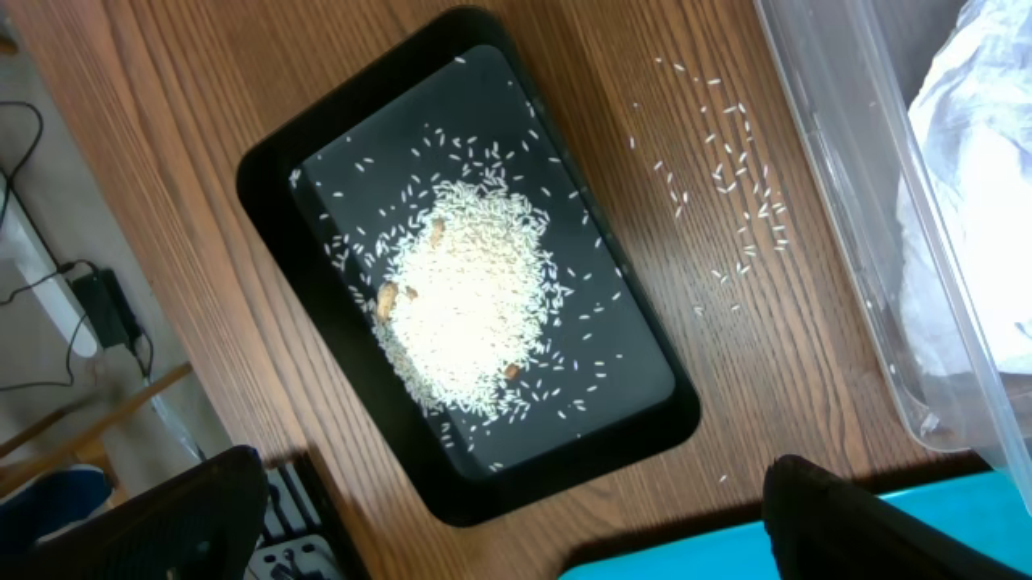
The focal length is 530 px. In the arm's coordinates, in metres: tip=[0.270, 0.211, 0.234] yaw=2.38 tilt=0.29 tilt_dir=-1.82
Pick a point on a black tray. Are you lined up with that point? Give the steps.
Black tray: at (428, 95)
Spot straight below the gripper: (573, 269)
Error right in the picture ~ -0.092 m
Error up in the picture ~ 0.104 m
Picture right, in the arm's axes = (cos(yaw), sin(yaw)) = (cos(2.38), sin(2.38)) = (-0.724, 0.690)
Picture up, in the arm's axes = (-sin(yaw), cos(yaw)) = (-0.690, -0.724)
Move = error right * picture right + error up * picture up = -0.092 * (-0.724, 0.690) + 0.104 * (-0.690, -0.724) = (-0.005, -0.139) m
Target = tip + move = (0.270, 0.211) + (-0.005, -0.139) = (0.265, 0.072) m
Length of the move = sqrt((-0.005)**2 + (-0.139)**2) = 0.139 m
Lined up (within 0.02 m)? 0.139 >= 0.02, so no
